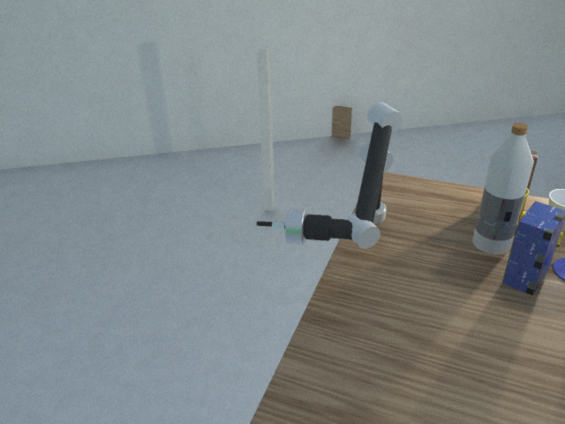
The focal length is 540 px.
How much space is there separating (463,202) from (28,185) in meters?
2.860

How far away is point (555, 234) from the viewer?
3.650 ft

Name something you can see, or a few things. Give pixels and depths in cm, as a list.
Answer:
- bottle [503, 193]: 119.4 cm

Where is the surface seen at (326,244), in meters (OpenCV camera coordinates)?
(0.230, 0.170, 2.860)

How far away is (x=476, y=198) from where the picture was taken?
1.489 meters

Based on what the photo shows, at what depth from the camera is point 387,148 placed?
124.1 centimetres

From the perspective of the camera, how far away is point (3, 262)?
109.42 inches

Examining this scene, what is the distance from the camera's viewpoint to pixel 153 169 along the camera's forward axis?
3.569 metres

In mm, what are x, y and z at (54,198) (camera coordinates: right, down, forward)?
(-1384, -83, 3290)

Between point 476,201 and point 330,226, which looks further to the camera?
point 476,201

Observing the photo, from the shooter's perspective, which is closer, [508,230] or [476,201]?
[508,230]

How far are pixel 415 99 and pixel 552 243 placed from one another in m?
2.937

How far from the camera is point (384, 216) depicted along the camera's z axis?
1396mm

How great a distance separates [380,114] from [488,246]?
40.2 cm

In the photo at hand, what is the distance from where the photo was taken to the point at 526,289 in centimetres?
116.5

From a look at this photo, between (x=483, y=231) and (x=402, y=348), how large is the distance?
39.3 centimetres

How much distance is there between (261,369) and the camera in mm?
2179

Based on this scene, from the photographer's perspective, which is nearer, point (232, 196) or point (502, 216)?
point (502, 216)
